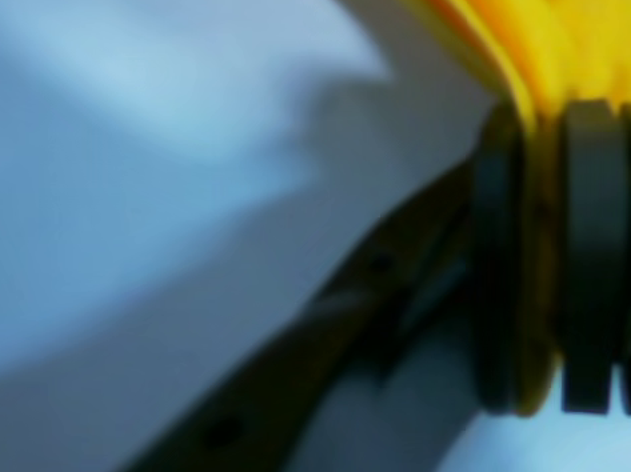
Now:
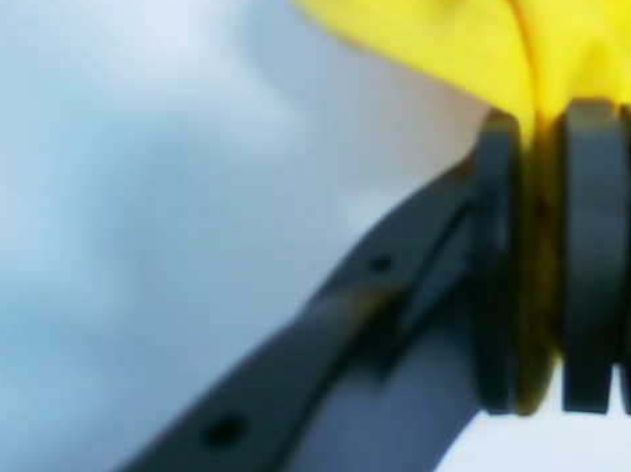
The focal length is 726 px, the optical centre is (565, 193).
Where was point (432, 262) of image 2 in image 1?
on the gripper
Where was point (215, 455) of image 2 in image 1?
on the gripper
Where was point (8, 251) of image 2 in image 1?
out of view
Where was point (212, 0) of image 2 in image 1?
out of view
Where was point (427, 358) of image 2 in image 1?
on the gripper
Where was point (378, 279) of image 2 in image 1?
on the gripper
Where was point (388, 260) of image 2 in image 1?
on the gripper
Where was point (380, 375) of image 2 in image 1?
on the gripper
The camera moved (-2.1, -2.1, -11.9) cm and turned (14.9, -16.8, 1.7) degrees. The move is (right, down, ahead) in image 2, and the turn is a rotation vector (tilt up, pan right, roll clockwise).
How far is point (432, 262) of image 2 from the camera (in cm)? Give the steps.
In image 1: it moves with the camera, so can't triangulate
Depth ≈ 9.0 cm
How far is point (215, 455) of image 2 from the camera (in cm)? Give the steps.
In image 1: it moves with the camera, so can't triangulate
Depth ≈ 6.0 cm
